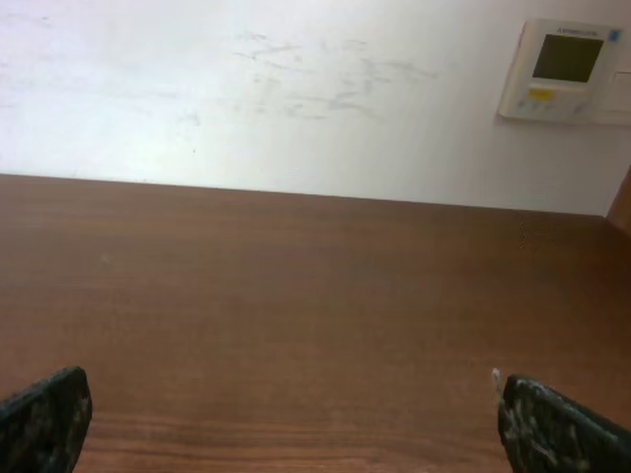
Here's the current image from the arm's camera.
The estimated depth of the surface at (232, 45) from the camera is 53cm.
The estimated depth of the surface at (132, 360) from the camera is 32cm.
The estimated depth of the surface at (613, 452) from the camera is 6cm.
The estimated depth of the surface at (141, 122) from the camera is 57cm.
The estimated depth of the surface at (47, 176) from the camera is 59cm.
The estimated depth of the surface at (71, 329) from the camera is 33cm.
